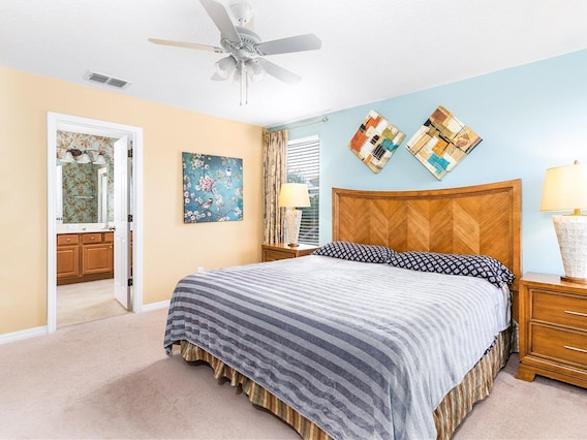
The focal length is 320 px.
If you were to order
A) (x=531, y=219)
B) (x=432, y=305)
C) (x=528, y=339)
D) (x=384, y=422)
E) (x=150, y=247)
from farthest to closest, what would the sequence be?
(x=150, y=247)
(x=531, y=219)
(x=528, y=339)
(x=432, y=305)
(x=384, y=422)

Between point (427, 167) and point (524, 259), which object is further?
point (427, 167)

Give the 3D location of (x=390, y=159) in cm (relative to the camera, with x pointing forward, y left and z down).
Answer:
(375, -114, -71)

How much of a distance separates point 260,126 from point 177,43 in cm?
317

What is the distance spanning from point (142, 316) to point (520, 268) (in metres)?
3.98

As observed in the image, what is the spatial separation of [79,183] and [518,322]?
23.2 feet

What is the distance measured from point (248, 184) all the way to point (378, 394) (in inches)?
160

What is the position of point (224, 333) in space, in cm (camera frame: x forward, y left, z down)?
(209, 43, 72)

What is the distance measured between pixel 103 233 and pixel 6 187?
8.95 feet

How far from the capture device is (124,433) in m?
1.81

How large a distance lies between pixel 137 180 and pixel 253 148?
1.80m

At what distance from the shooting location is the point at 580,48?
250 centimetres

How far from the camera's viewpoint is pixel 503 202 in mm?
2873

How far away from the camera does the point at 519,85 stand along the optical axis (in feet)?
9.28

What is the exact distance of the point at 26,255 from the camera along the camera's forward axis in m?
3.29

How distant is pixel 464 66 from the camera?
289cm

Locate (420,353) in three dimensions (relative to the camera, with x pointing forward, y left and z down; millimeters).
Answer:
(1420, -565, 595)

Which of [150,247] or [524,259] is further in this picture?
[150,247]

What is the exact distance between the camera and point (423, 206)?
343 cm

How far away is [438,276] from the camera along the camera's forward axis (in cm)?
261

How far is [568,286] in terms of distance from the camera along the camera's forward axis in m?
2.14

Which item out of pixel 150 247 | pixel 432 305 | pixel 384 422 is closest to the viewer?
pixel 384 422

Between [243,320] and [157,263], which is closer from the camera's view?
[243,320]
